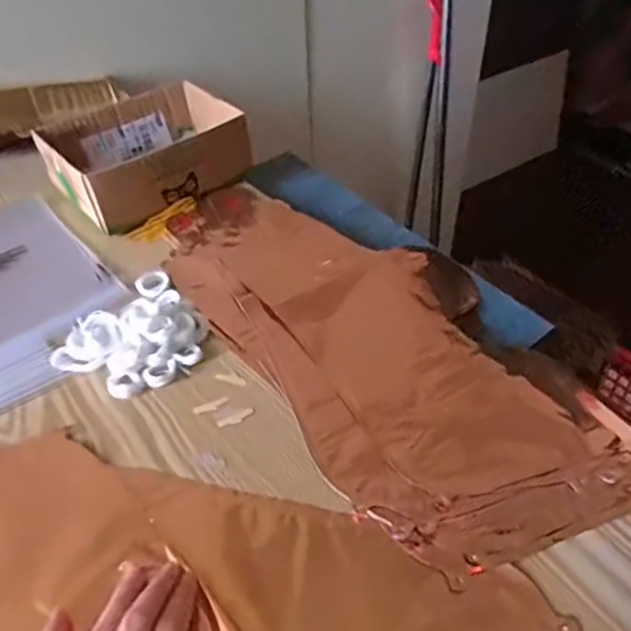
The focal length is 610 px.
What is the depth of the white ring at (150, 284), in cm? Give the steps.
Edges: (138, 293), (167, 273)
True size ~ 3.1 cm
Size in pixels = sqrt((167 - 138)**2 + (293 - 273)**2) = 35 px
Depth = focal length * true size / size in pixels = 610 * 3.1 / 35 = 54.0 cm
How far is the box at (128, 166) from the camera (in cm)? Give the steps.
Edges: (53, 185), (245, 119)
True size ~ 21.7 cm
Size in pixels = sqrt((245 - 53)**2 + (185 - 119)**2) = 203 px
Depth = focal length * true size / size in pixels = 610 * 21.7 / 203 = 65.2 cm
